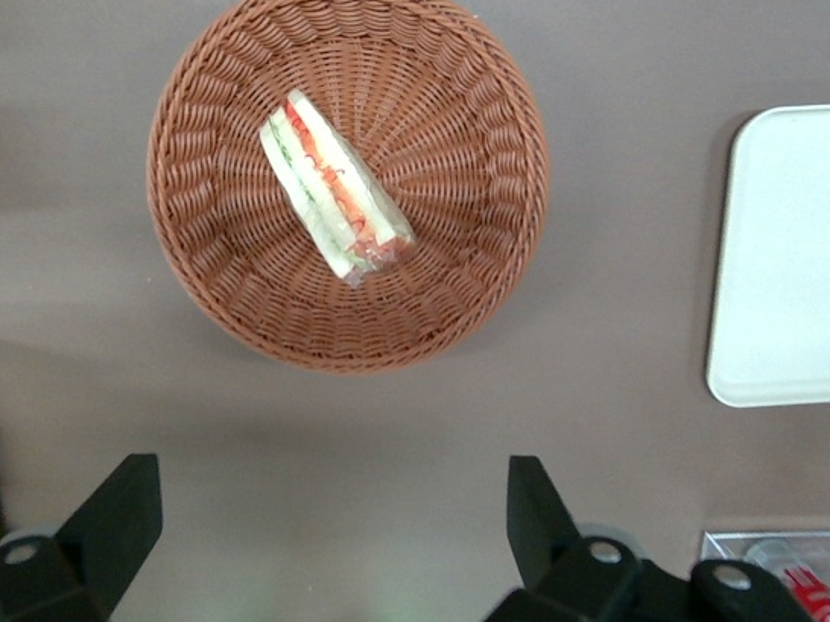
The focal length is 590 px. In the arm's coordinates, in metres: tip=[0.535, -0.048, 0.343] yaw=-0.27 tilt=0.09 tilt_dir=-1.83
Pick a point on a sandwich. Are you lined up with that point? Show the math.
Sandwich: pixel (335, 187)
Spot straight below the gripper: (360, 270)
Offset right in the image ≈ -0.016 m
Offset up in the image ≈ 0.048 m
Image right, in the arm's axes = (cos(yaw), sin(yaw)) = (cos(-0.27), sin(-0.27)) = (0.964, -0.267)
Image up, in the arm's axes = (-sin(yaw), cos(yaw)) = (0.267, 0.964)
Move = offset right × image right + offset up × image up = -0.016 × (0.964, -0.267) + 0.048 × (0.267, 0.964) = (-0.003, 0.051) m
Goal = tip + move = (0.535, -0.048) + (-0.003, 0.051) = (0.532, 0.003) m
Distance to move = √((-0.003)² + 0.051²) = 0.051 m
Lined up (within 0.02 m)? 0.051 ≥ 0.02, so no
